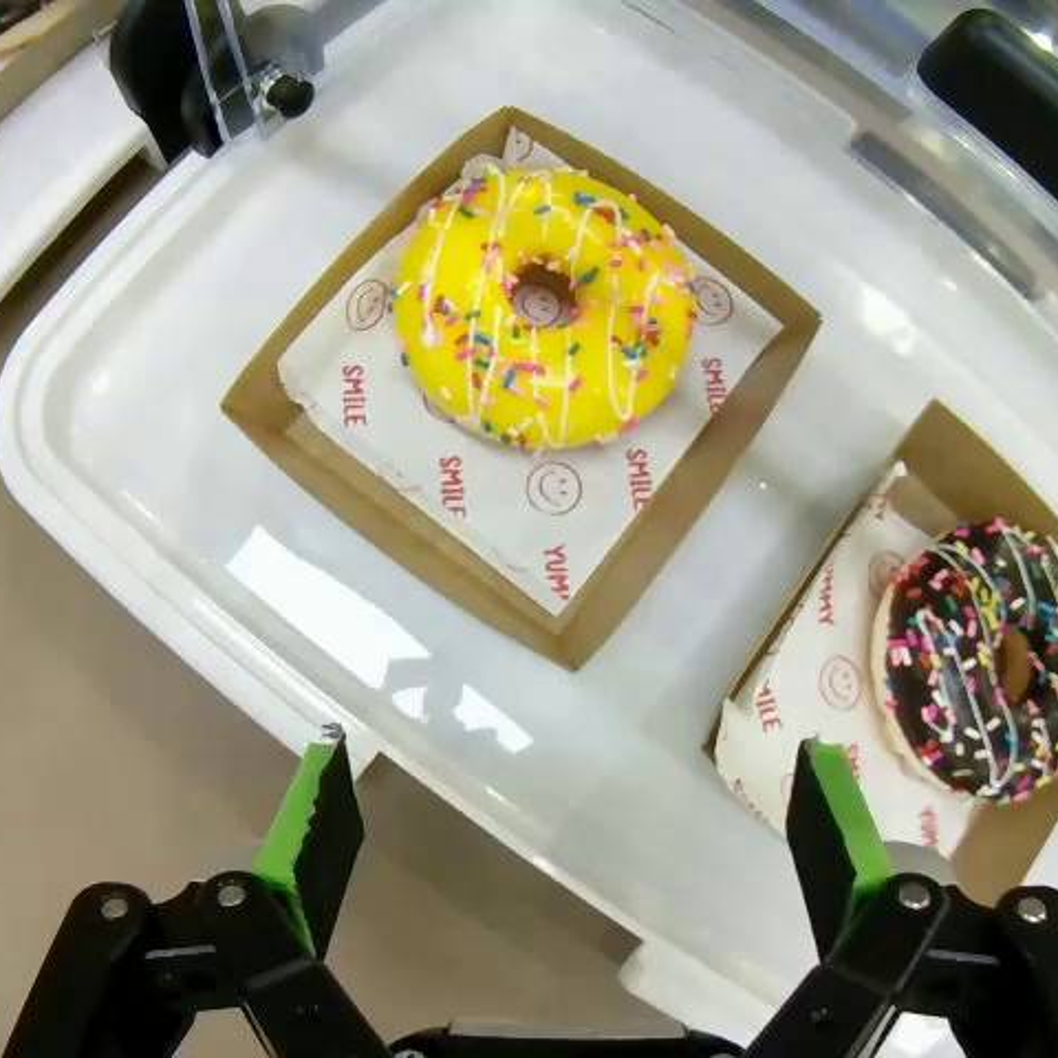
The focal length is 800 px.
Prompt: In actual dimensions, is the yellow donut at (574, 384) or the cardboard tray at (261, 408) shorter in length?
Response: The yellow donut.

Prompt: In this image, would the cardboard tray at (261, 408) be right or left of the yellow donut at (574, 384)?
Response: Left.

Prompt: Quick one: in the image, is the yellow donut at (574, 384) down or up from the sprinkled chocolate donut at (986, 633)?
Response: Up.

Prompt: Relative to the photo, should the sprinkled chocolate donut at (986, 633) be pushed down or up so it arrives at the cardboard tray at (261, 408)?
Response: Up.

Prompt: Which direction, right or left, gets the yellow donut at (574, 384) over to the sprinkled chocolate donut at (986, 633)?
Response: Right.

